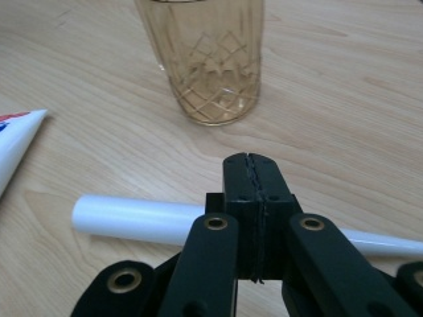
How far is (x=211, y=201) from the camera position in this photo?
0.090 meters

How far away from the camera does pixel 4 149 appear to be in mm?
222

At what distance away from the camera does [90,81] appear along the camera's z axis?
0.289m

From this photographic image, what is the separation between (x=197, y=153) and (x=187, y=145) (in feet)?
0.040

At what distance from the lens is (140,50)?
30.6 cm

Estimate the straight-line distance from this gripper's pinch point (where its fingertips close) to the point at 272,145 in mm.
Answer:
106

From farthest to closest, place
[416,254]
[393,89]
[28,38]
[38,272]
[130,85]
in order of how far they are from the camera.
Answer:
[28,38]
[130,85]
[393,89]
[38,272]
[416,254]

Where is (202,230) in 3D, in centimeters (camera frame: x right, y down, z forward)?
(-0.2, 1.7, 6.8)

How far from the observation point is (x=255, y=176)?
0.302 ft

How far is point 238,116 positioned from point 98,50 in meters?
0.190

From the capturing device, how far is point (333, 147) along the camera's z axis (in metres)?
0.203

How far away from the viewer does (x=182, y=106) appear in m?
0.225

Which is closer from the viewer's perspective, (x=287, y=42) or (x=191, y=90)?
(x=191, y=90)

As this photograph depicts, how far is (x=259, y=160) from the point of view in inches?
4.12

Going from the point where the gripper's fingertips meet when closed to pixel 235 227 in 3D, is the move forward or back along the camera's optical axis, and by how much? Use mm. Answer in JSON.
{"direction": "back", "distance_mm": 43}

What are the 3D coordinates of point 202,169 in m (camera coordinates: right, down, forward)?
(-0.006, 0.008, 0.209)

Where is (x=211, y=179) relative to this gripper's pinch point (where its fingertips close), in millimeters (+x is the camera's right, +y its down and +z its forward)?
(-13, 8, 91)

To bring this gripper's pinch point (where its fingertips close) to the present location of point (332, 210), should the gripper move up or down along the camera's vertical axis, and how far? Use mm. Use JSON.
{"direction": "down", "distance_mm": 26}

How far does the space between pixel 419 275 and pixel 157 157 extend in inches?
7.39

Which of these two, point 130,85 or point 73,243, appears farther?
point 130,85

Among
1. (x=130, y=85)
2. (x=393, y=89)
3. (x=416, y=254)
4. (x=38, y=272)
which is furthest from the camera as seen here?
(x=130, y=85)

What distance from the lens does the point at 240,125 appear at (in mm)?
228

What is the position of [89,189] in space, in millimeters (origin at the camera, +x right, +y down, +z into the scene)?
(-89, 23, 214)

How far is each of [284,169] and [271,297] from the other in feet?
0.273

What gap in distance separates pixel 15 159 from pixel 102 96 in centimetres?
8.9

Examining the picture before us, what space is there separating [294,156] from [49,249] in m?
0.176

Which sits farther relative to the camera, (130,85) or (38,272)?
(130,85)
